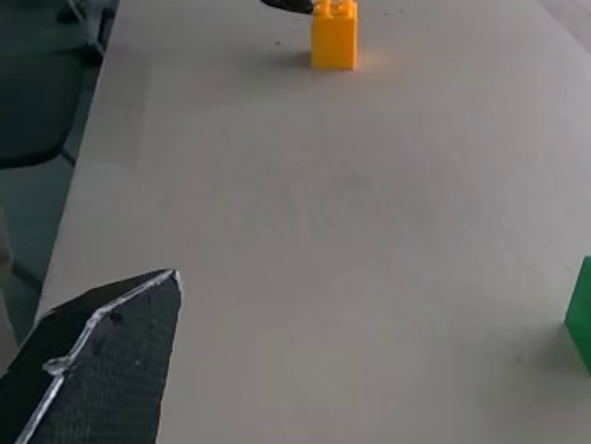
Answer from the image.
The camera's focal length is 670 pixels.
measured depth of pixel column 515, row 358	250 millimeters
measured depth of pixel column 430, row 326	265 millimeters
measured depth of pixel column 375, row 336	262 millimeters
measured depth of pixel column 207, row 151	373 millimeters
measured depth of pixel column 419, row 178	346 millimeters
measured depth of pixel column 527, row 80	436 millimeters
